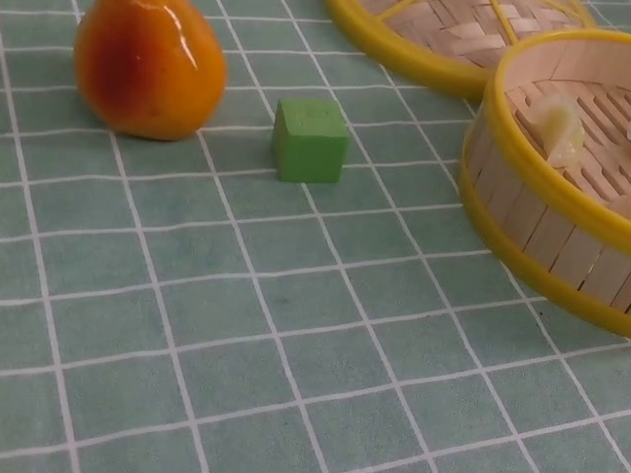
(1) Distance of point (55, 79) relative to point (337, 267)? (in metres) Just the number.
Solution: 0.20
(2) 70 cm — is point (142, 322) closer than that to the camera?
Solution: Yes
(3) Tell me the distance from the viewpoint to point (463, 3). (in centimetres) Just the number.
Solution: 65
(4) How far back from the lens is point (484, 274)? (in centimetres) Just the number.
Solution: 49
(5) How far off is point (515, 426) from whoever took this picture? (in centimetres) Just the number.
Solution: 42
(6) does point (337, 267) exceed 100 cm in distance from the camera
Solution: No
